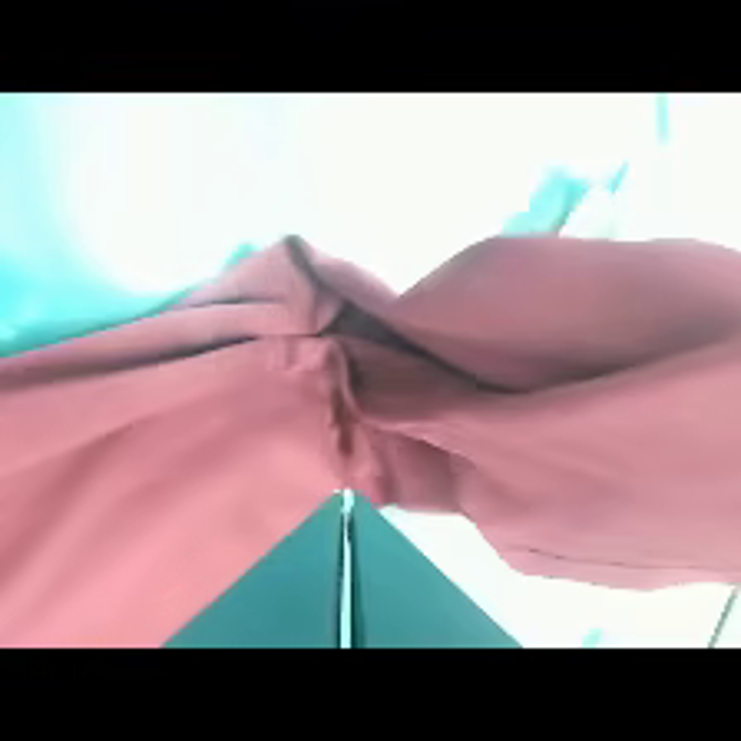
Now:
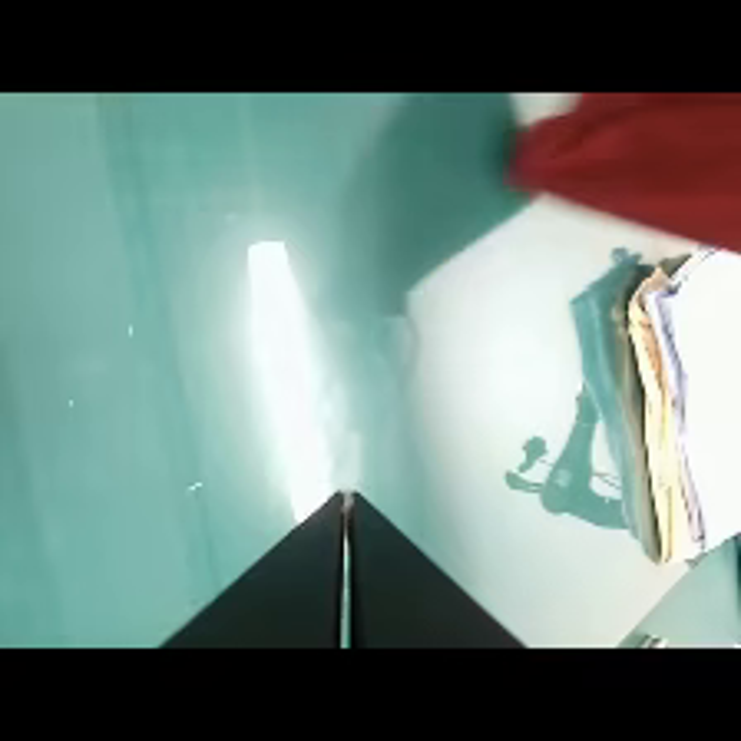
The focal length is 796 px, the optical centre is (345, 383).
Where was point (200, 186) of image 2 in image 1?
out of view
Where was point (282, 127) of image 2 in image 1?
out of view
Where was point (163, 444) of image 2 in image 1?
out of view
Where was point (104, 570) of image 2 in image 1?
out of view
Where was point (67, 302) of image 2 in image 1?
out of view
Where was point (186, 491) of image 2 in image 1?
out of view
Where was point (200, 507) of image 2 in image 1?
out of view
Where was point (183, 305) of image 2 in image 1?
out of view
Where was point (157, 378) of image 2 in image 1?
out of view
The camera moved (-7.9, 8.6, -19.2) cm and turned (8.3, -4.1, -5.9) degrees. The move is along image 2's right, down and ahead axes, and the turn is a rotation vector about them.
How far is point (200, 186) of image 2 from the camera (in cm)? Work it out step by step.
In image 1: out of view, so can't triangulate
Depth ≈ 45.4 cm
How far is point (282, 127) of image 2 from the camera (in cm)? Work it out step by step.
In image 1: out of view, so can't triangulate
Depth ≈ 49.4 cm
